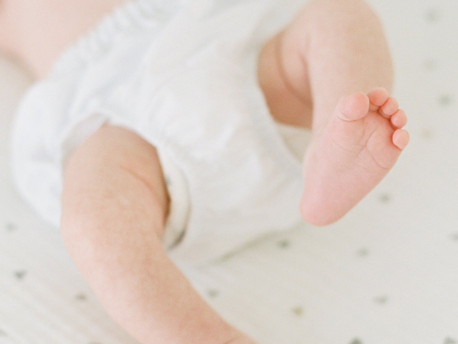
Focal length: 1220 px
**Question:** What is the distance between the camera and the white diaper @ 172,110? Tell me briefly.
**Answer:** Seen from the camera, the white diaper @ 172,110 lies at a depth of 0.669 m.

